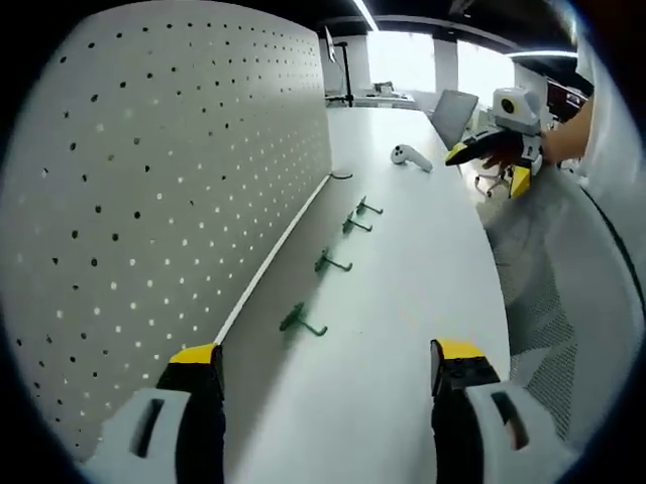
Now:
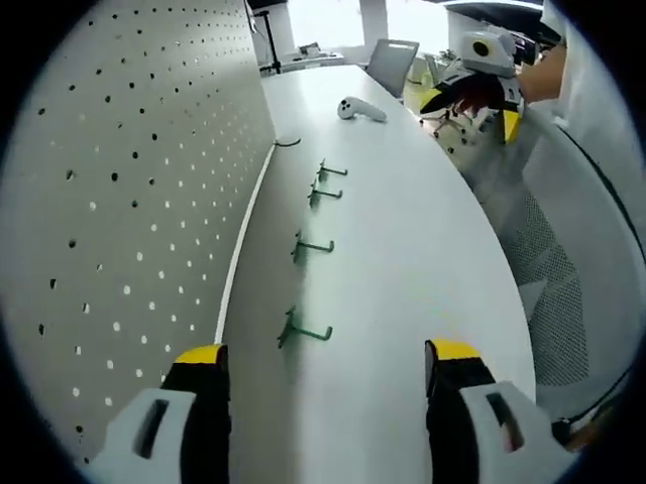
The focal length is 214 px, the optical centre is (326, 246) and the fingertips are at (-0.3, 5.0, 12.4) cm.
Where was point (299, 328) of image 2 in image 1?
[302, 320]
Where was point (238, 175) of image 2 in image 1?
[284, 200]
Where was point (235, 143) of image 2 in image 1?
[293, 167]
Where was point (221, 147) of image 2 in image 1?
[277, 169]
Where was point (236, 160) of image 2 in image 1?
[288, 185]
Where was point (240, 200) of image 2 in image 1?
[281, 221]
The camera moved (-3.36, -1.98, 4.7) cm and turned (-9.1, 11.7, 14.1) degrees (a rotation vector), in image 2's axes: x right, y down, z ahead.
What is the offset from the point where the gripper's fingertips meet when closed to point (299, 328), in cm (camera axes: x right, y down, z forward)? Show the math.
Match in image 1: (302, 320)
Lens distortion: small
Without the rotation = (302, 320) rotated by (9.1, -11.7, -14.1) degrees = (273, 295)
Shift in y = 295 − 328 = -33 px
Pixels from centre = 295 − 246 = 49 px
Depth = (focal length × move down − pixels from centre × move ahead) / shift = (214 × (-1.98) − 49 × 4.7) / (-33) = (-423.72 − 230.3) / (-33) = -654.02 / (-33) = 19.8 cm
Right of the camera ≈ -2.6 cm
Down from the camera ≈ 8.1 cm
From the fingertips = (right, down, depth) − fingertips = (-2.6, 8.1, 19.8) − (-0.3, 5.0, 12.4) = (-2.3, 3.1, 7.4) cm
Between the fingers? no
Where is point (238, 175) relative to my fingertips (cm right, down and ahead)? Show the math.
Match in image 1: (284, 200)
Lens distortion: too large to triangulate
Depth by eye ≈ 26.4 cm
Right of the camera ≈ -12.0 cm
Down from the camera ≈ -9.7 cm
From the fingertips = (right, down, depth) − fingertips = (-12.0, -9.7, 26.4) − (-0.3, 5.0, 12.4) = (-11.7, -14.7, 14.0) cm
Between the fingers? no
